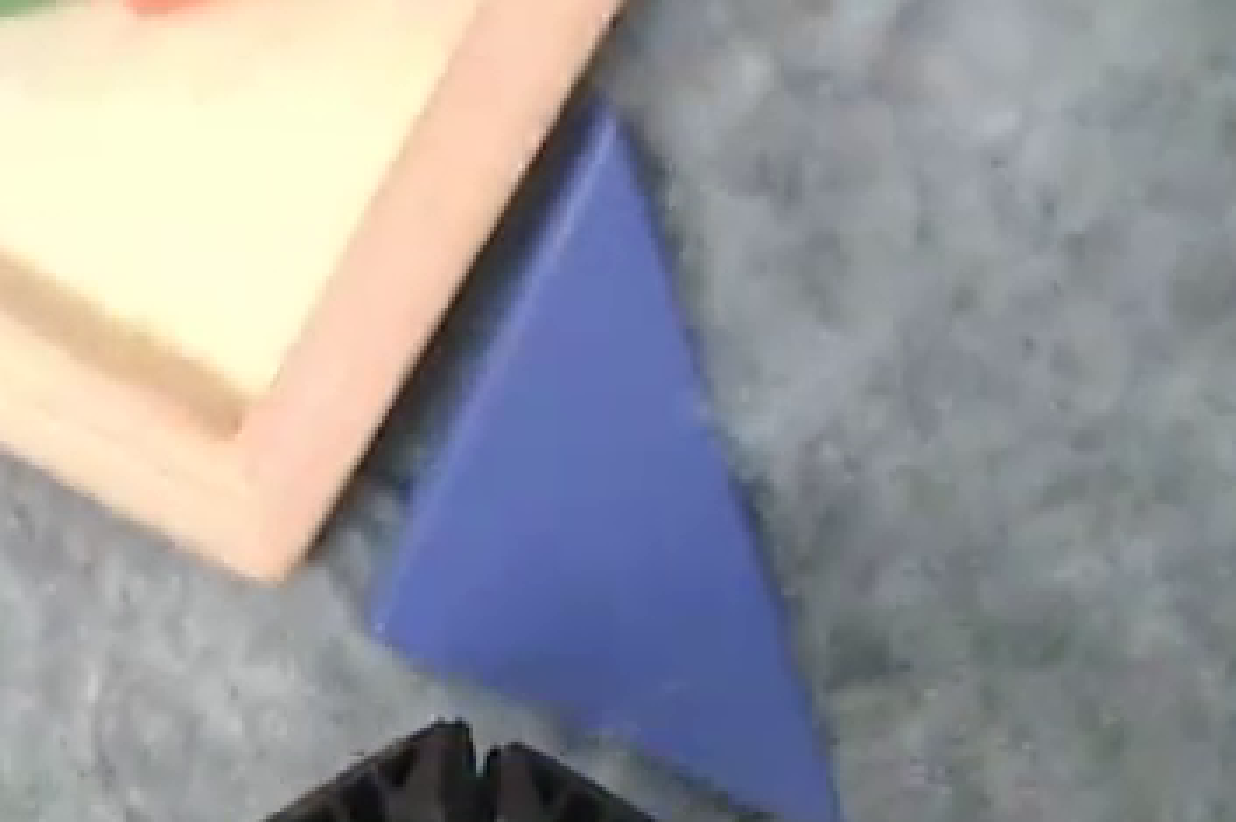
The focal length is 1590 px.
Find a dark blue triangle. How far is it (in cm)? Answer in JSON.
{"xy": [593, 515], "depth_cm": 13.9}
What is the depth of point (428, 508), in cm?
13.9
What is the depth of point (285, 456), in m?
0.134
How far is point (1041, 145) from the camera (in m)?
0.140
